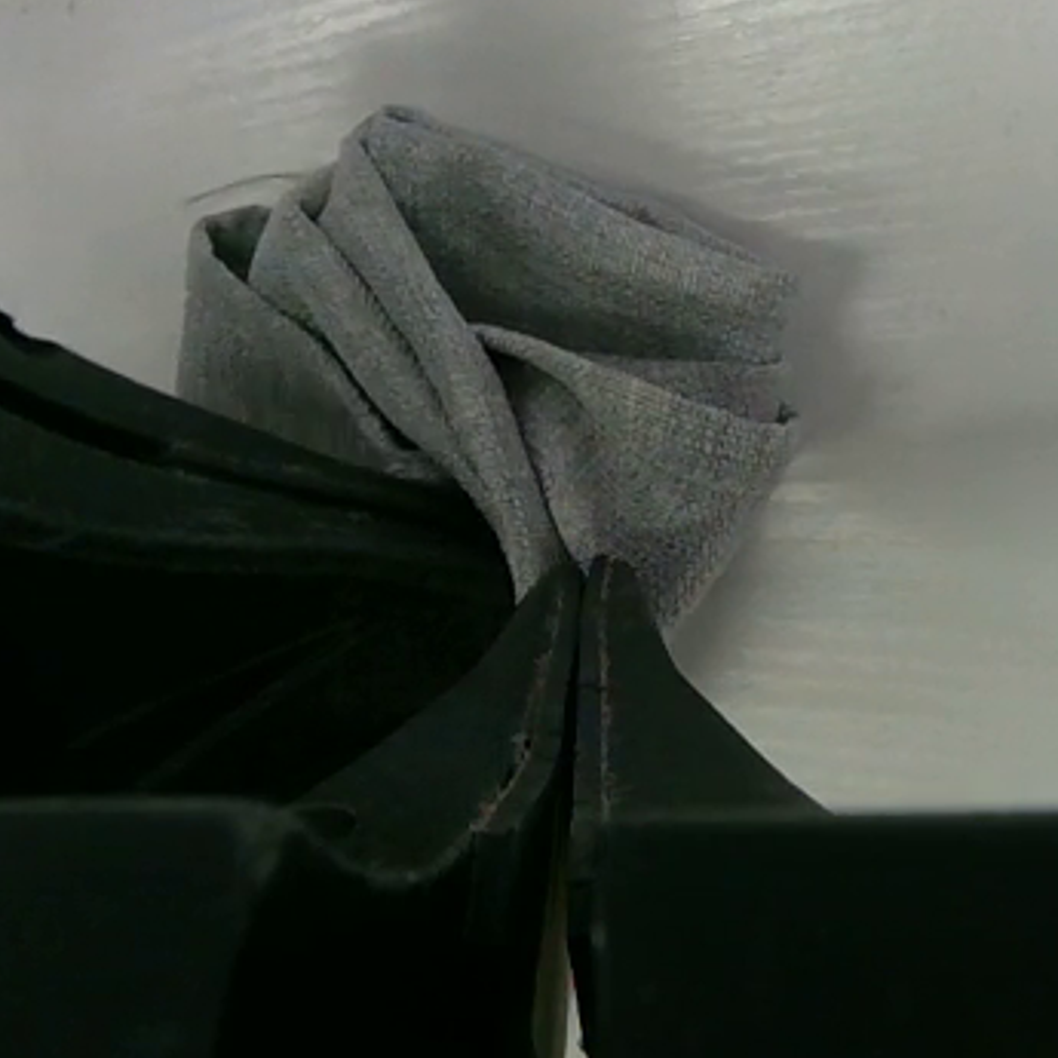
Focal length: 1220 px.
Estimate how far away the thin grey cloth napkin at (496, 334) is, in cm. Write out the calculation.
Actual size ≈ 4.8 cm
Opposite edges: (417, 477), (582, 179)
Size in pixels = √((582 - 417)² + (477 - 179)²) = 341 px
Depth = focal length × actual size / size in pixels = 1220 × 4.8 / 341 = 17.2 cm
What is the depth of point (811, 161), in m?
0.17
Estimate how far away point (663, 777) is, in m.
0.08
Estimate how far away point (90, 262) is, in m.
0.21
